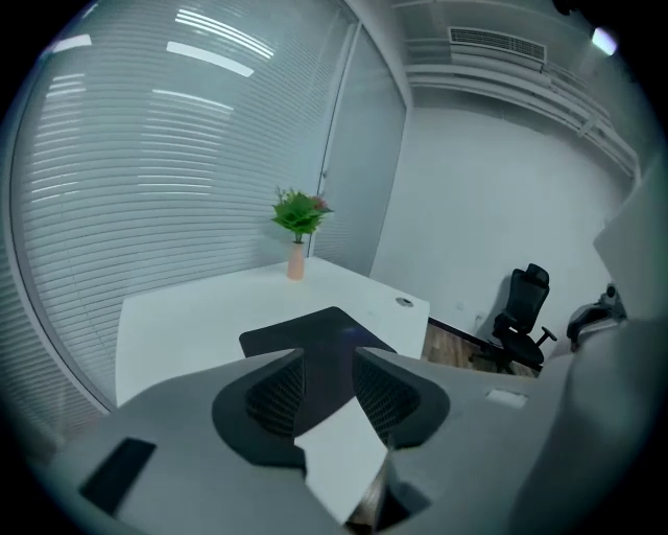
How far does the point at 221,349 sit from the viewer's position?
23.3 centimetres

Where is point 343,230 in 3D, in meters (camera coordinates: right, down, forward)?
(0.064, -0.259, 1.060)

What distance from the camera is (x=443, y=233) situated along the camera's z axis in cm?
148.6

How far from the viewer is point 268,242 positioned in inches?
24.46

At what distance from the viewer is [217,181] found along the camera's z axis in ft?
1.26

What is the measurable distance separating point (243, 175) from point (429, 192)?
1.74m

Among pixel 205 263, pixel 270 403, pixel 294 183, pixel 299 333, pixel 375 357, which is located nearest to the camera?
pixel 270 403

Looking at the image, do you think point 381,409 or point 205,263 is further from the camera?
point 205,263

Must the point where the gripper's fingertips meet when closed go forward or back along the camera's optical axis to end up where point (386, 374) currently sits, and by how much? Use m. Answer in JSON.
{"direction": "back", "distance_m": 0.039}

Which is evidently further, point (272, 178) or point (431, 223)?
point (431, 223)

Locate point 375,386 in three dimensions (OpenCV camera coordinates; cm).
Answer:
(2.4, 7.0, 8.0)

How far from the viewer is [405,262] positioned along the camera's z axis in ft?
5.74

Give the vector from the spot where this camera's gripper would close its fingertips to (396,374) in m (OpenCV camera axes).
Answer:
(0.022, -0.001, -0.044)

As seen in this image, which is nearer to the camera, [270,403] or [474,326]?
[270,403]

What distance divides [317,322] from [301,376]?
271mm

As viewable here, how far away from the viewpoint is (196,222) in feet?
1.23

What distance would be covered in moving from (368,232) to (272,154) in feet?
3.57

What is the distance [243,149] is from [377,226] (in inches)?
53.72

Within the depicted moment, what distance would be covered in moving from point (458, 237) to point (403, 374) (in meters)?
1.91

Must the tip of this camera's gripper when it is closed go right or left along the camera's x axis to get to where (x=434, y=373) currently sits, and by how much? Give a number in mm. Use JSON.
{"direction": "right", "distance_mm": 38}

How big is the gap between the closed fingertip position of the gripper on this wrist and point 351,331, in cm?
26.1

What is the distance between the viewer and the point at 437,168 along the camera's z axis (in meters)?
1.34

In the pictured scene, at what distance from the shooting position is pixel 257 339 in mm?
277

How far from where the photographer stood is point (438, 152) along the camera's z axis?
50.82 inches

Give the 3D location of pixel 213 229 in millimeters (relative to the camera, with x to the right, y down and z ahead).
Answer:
(-388, -125, 426)

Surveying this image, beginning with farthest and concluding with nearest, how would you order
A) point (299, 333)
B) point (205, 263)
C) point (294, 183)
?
point (294, 183)
point (205, 263)
point (299, 333)

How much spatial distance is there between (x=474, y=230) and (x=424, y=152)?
100.6cm
